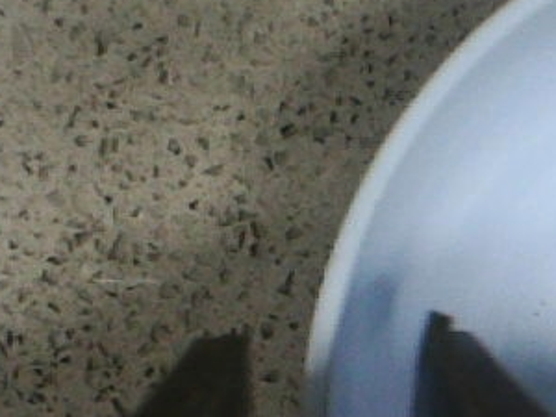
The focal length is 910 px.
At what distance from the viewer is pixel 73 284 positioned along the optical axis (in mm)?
157

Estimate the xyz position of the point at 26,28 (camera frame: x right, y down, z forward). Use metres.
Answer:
(-0.043, -0.031, 0.159)

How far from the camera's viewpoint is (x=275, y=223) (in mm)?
159

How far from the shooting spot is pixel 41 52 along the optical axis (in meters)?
0.159

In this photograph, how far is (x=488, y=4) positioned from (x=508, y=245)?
4.6cm

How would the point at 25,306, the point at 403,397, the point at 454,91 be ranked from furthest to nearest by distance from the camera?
the point at 25,306 > the point at 403,397 > the point at 454,91

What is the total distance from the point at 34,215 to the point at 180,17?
42mm

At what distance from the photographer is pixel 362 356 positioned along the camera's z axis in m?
0.120

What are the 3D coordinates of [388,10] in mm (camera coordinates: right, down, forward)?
(20, -36, 163)

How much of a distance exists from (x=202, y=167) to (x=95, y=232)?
0.070 ft

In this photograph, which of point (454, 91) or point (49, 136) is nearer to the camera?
point (454, 91)

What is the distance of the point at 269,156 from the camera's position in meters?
0.160

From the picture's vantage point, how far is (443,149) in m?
0.119

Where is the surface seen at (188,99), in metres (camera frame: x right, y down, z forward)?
(-0.016, -0.019, 0.160)

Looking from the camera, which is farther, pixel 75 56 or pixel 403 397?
pixel 75 56

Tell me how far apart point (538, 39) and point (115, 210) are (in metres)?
0.078

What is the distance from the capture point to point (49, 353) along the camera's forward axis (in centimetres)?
15.6

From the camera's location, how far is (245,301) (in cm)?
15.8

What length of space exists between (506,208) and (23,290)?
82 millimetres

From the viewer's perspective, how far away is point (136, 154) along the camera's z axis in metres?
0.159

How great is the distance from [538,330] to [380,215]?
0.060 m

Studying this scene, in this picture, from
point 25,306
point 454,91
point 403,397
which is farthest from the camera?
point 25,306

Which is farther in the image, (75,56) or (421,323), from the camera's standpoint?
(75,56)
